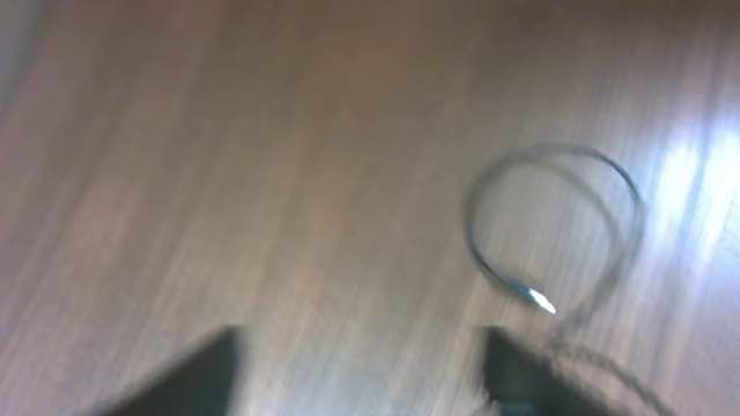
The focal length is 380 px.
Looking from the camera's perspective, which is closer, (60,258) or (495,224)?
(495,224)

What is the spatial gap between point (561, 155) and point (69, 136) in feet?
1.538

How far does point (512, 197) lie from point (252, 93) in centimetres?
25.3

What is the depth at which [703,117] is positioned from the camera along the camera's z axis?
0.290m

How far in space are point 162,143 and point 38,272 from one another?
0.576 ft

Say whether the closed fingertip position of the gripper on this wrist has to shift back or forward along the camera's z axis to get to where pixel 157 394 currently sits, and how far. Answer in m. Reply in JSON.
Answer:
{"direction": "back", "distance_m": 0.035}

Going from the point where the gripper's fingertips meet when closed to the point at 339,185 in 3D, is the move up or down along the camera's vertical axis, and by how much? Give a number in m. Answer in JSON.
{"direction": "up", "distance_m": 0.054}

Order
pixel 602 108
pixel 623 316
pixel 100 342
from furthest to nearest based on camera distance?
1. pixel 100 342
2. pixel 602 108
3. pixel 623 316

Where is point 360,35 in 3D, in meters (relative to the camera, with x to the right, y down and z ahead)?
(-0.006, -0.159, 0.345)

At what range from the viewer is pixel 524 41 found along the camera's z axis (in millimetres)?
321

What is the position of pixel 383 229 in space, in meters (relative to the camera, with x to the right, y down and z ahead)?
(0.014, 0.019, 0.317)

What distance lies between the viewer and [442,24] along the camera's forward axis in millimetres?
334

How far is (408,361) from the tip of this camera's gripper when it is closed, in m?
0.226

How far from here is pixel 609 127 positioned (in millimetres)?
300

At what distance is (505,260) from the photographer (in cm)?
29.9

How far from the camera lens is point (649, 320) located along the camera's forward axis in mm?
277

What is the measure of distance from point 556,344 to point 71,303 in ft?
1.419

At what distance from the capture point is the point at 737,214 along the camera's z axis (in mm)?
277

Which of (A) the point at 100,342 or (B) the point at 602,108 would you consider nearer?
(B) the point at 602,108

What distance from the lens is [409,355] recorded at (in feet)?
0.985

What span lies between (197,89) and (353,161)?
17.4 cm

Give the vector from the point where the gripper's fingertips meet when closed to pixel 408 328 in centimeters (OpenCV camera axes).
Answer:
(3.4, 6.4, 20.8)

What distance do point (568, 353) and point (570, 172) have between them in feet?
0.460

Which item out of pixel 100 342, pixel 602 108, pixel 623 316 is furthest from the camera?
pixel 100 342

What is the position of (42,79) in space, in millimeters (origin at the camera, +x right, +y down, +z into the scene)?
(-345, -136, 395)

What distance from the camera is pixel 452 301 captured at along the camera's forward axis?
30.1cm
